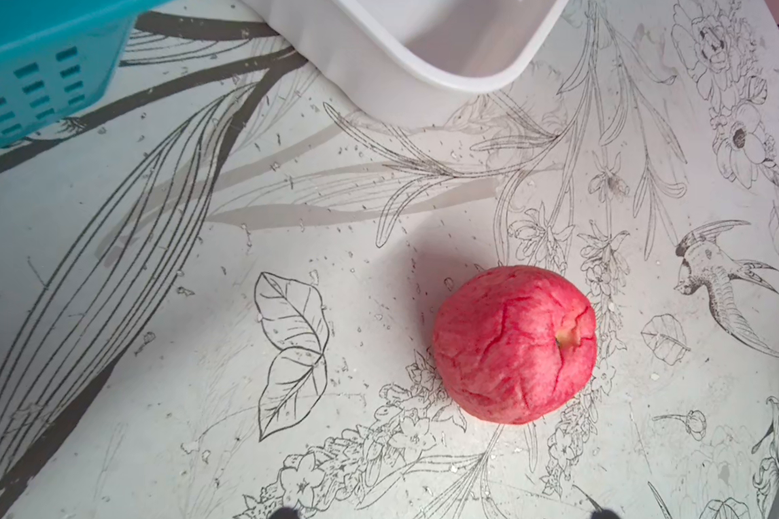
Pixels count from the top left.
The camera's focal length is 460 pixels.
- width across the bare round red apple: 2.8 inches
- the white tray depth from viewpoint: 6.7 inches
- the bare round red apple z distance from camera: 7.2 inches
